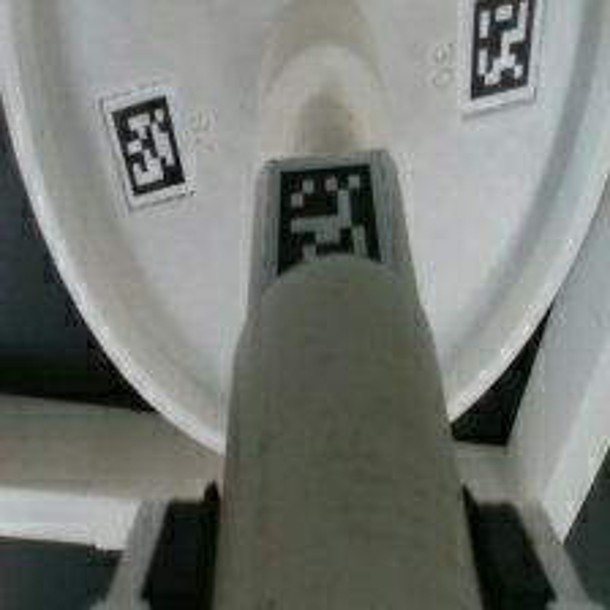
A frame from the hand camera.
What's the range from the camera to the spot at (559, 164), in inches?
The camera is separated from the spot at (559, 164) by 6.4 in.
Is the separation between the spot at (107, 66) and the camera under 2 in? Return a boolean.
false
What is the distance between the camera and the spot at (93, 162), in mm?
The distance from the camera to the spot at (93, 162) is 154 mm.
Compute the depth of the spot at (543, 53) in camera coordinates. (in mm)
The distance between the lens and the spot at (543, 53) is 148 mm.
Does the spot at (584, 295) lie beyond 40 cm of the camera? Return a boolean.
false
